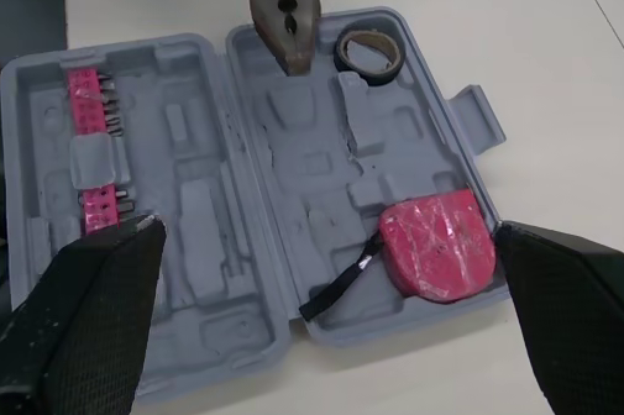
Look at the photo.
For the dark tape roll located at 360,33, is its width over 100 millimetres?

no

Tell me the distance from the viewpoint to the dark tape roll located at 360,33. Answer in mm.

312 millimetres

